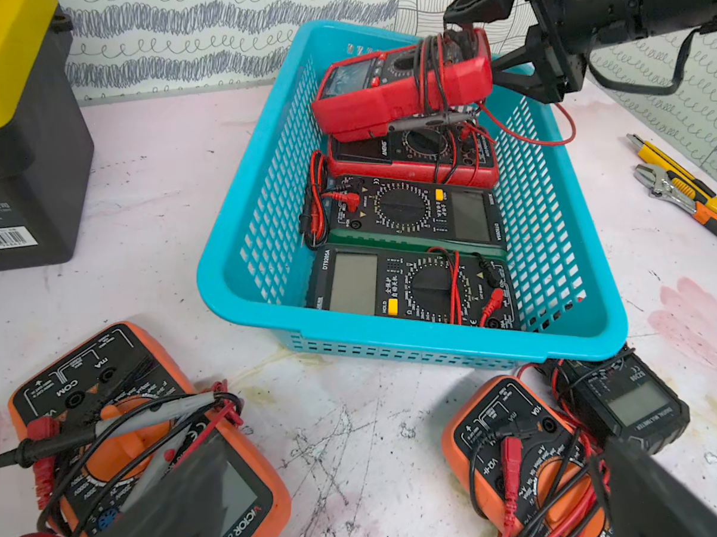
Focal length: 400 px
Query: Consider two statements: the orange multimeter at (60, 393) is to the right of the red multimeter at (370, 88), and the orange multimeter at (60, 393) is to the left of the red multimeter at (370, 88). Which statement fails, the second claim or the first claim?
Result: The first claim.
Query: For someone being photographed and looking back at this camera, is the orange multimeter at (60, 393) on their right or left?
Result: Right.
